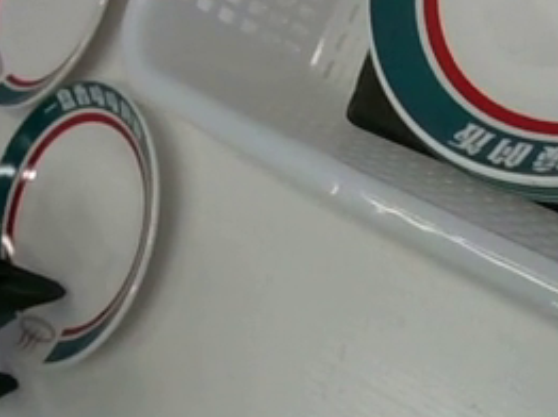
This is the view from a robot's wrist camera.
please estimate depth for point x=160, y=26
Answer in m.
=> Roughly 0.428 metres.
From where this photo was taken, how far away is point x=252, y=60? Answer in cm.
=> That's 45.9 centimetres.
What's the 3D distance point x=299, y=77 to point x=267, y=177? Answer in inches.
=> About 2.3 inches apart.
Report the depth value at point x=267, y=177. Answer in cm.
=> It's 48.3 centimetres away.
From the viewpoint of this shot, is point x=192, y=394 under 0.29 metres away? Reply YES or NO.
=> NO.
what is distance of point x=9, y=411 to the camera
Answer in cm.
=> Looks like 59.9 centimetres.
